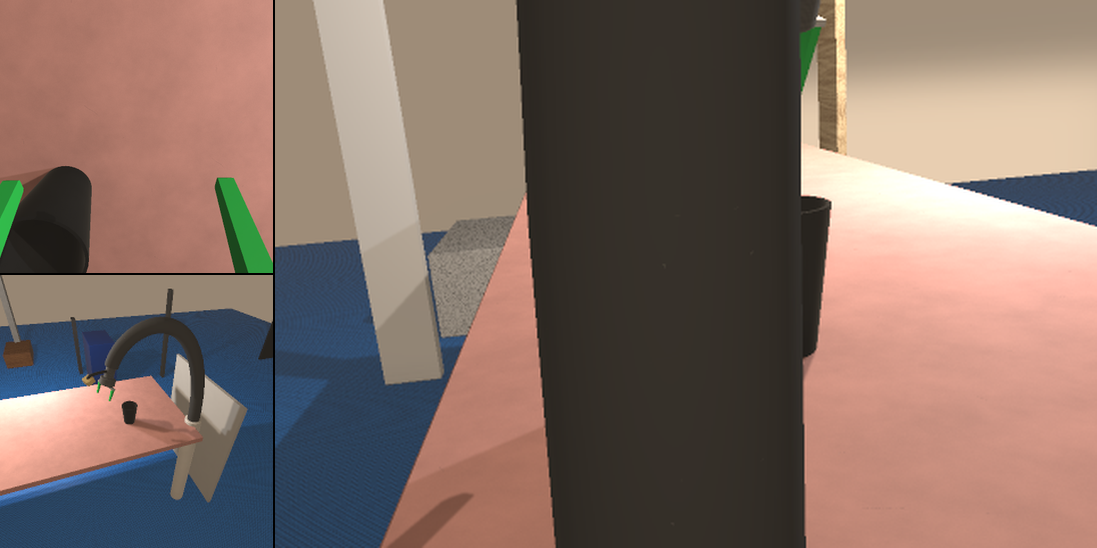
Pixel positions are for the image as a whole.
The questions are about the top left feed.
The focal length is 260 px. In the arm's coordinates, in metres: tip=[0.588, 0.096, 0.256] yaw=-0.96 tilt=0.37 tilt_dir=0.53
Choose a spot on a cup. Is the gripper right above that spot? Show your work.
Cup: at (47, 245)
Where the gripper would land: (126, 97)
Error right in the picture ≈ -0.083 m
Error up in the picture ≈ -0.137 m
Picture right, in the arm's axes = (cos(yaw), sin(yaw)) = (cos(-0.96), sin(-0.96)) = (0.574, -0.819)
Picture up, in the arm's axes = (-sin(yaw), cos(yaw)) = (0.819, 0.574)
Move = error right × picture right + error up × picture up = -0.083 × (0.574, -0.819) + (-0.137) × (0.819, 0.574) = (-0.160, -0.011) m
Target = tip + move = (0.588, 0.096) + (-0.160, -0.011) = (0.428, 0.085) m
Length of the move = √((-0.160)² + (-0.011)²) = 0.160 m
Lined up (within 0.02 m)? 0.160 ≥ 0.02, so no
